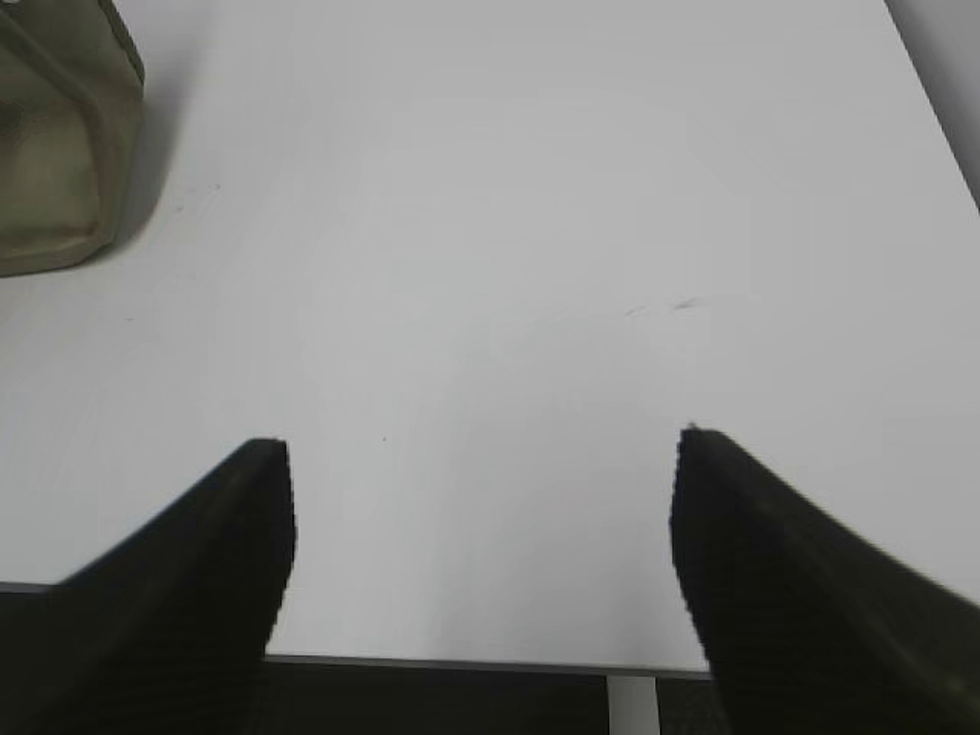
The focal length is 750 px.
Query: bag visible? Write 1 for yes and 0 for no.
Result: 1
